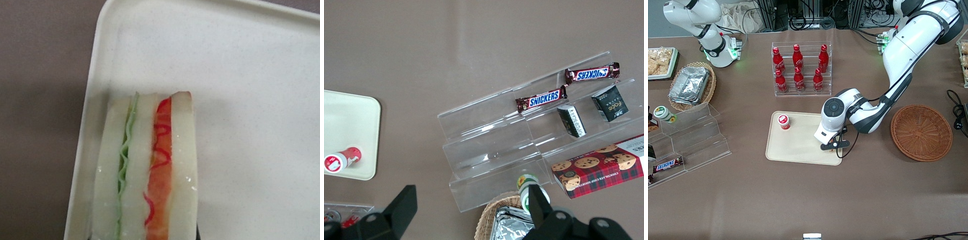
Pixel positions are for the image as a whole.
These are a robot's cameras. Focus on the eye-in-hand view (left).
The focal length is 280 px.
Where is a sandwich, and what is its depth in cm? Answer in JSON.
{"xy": [145, 182], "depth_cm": 11.9}
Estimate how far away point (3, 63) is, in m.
0.186
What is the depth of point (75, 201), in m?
0.196
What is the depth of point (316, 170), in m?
0.190
